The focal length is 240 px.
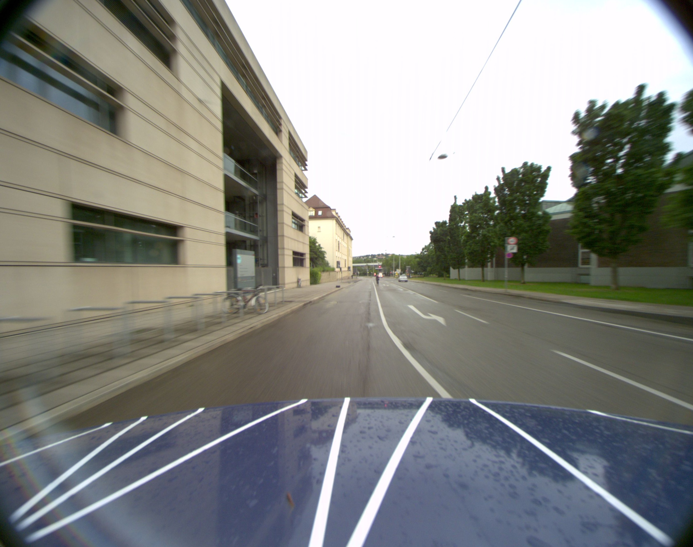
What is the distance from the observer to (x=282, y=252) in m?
23.3

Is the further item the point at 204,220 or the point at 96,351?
the point at 204,220

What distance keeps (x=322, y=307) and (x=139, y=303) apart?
23.6ft

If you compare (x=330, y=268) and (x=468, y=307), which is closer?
(x=468, y=307)

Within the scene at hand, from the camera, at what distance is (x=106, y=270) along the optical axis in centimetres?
794

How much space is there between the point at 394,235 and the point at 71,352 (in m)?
38.8

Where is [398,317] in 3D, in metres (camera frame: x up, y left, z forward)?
(-1.54, -1.90, 9.11)

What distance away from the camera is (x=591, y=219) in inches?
695

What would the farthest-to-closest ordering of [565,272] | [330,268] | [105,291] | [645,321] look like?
[330,268]
[565,272]
[645,321]
[105,291]

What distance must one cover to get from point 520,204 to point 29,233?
34.7 m

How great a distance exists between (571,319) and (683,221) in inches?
348

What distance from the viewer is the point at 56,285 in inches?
253

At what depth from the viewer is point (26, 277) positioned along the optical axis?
587cm

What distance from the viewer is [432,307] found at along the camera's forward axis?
39.3 feet

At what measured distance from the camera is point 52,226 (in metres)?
6.36

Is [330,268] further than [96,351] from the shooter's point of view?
Yes

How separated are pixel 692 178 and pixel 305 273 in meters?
28.5

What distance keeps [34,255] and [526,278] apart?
139ft

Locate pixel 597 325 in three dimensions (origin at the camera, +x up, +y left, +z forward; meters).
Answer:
(-1.59, -8.12, 7.91)

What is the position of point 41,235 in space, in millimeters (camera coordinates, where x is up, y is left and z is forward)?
(1034, 7713, 6121)

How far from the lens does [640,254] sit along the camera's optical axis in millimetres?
21143

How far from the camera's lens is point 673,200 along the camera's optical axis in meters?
12.5

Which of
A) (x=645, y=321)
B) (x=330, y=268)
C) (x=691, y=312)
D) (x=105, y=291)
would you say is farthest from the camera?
(x=330, y=268)
